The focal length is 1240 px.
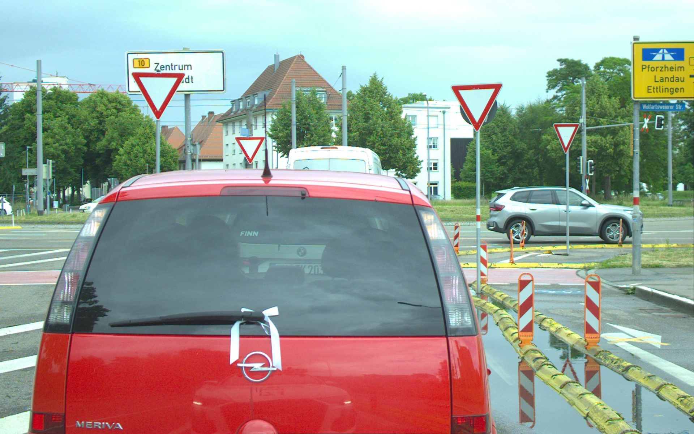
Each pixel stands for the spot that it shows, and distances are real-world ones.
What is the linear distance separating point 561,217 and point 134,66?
16.4 m

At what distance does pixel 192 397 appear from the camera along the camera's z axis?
3890 mm

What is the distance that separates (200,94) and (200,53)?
75 cm

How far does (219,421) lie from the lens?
389 cm

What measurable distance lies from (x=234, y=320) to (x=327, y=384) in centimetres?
36

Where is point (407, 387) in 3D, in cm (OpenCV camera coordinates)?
(20, 55, 396)

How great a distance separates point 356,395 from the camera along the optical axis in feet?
12.9

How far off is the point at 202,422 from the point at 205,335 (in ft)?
0.91

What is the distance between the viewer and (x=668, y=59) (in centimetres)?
2322

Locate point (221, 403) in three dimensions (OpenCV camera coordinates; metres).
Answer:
(-0.39, 0.60, 3.91)

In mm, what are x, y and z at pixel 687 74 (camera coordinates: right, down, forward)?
(6425, -2567, 23217)

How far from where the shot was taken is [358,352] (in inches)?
156

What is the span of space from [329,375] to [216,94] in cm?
1965

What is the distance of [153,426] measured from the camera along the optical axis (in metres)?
3.91

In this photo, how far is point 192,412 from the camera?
390 centimetres

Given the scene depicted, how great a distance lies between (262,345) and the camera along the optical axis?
13.1ft

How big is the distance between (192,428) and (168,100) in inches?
610

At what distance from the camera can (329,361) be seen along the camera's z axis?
3.91m

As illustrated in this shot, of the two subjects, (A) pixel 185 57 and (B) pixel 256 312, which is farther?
(A) pixel 185 57

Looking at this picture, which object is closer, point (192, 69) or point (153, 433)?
point (153, 433)

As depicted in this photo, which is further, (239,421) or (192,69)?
(192,69)
